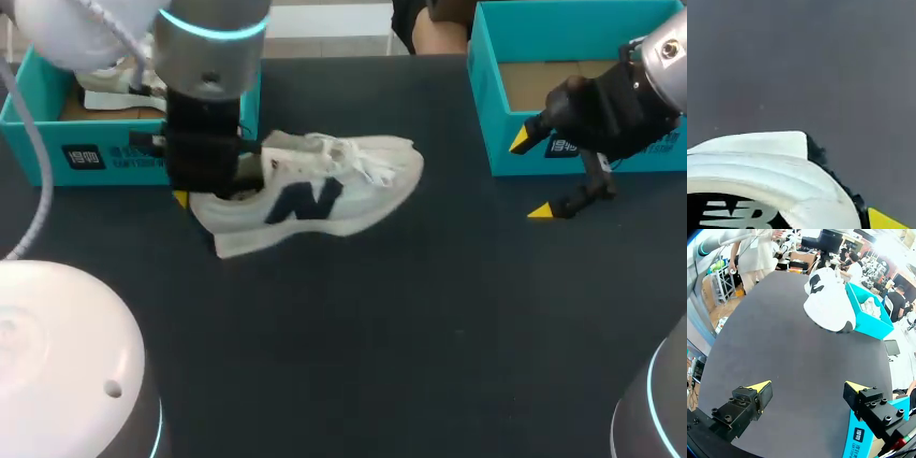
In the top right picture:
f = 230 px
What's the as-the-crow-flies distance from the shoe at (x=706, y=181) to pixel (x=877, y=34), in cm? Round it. Close to 34 centimetres.
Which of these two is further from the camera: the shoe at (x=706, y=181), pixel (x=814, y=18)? Pixel (x=814, y=18), by depth.
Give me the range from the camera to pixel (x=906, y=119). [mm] Roughly 336 millimetres.
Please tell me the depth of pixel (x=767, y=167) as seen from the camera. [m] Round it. I'd say 0.09 metres.
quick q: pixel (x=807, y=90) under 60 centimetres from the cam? Yep.
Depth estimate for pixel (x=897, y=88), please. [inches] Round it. Approximately 13 inches.
